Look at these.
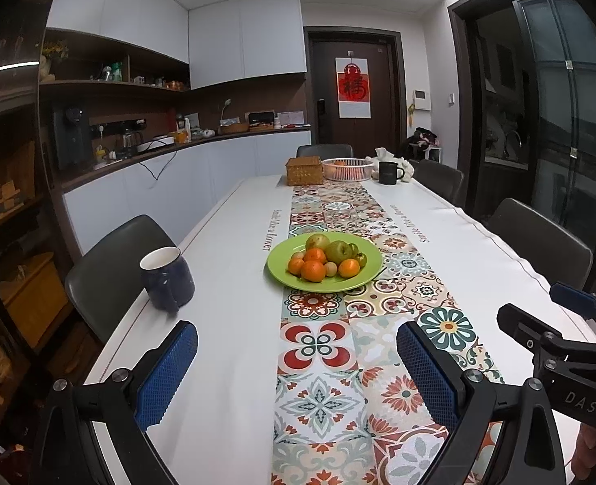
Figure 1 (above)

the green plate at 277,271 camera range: 45 cm.
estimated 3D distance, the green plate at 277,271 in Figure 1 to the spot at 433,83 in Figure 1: 254 cm.
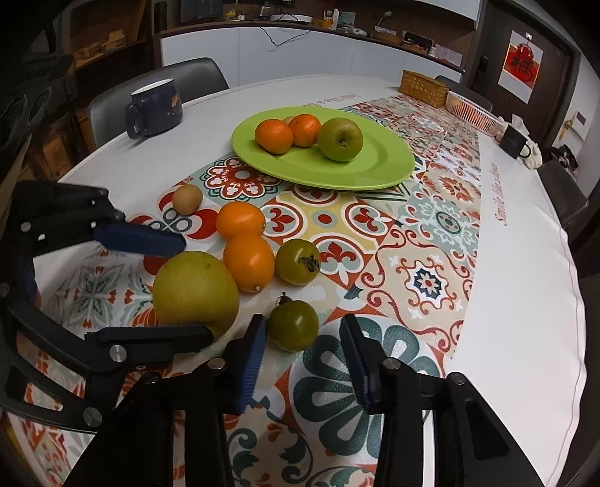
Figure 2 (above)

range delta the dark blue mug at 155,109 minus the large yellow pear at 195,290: 15 cm.
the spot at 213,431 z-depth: 5 cm.
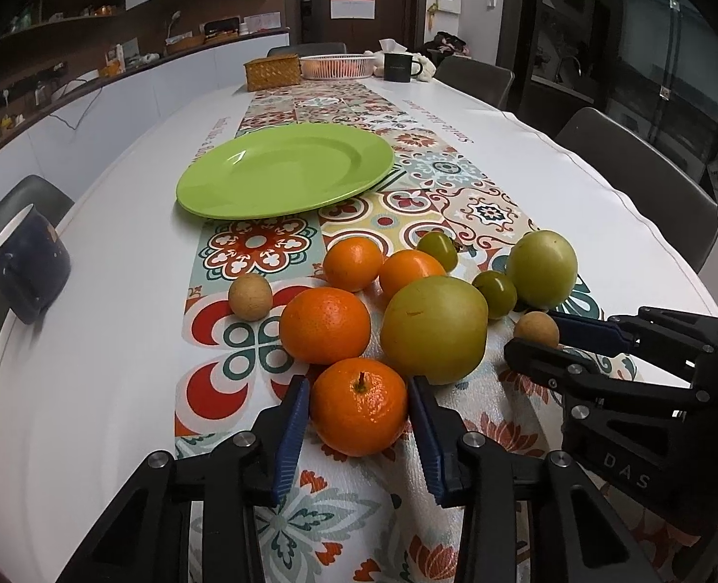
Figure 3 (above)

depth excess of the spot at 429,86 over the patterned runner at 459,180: 45 cm.
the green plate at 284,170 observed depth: 28 cm.
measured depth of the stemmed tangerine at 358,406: 10 cm.
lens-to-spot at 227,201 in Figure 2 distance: 20 cm.
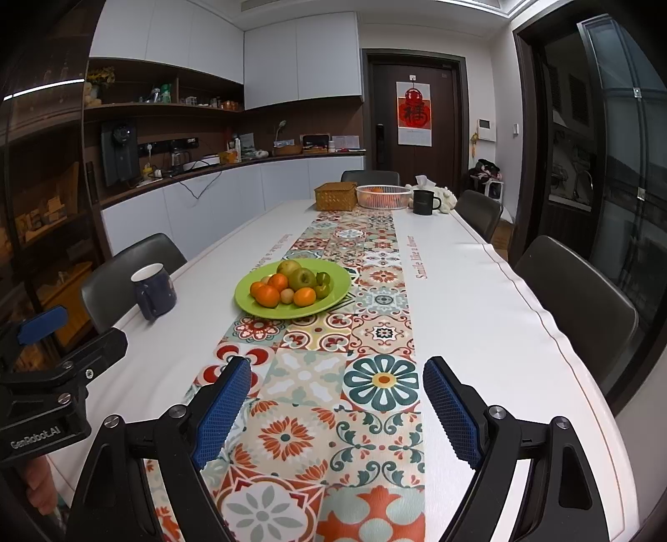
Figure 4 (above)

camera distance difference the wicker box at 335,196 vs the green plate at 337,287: 56 cm.
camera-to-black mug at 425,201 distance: 95 cm.
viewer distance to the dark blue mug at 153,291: 40 cm.
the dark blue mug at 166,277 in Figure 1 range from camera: 36 cm.
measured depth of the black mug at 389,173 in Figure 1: 102 cm.
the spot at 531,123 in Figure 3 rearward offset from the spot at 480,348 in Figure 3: 151 cm.
